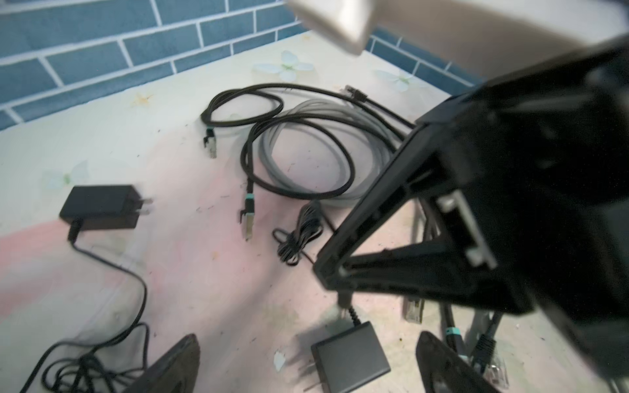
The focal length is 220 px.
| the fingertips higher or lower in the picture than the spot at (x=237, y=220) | lower |
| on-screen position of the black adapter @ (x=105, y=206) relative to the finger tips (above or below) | above |
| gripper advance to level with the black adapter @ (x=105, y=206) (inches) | 4.9 |
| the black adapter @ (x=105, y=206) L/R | left |
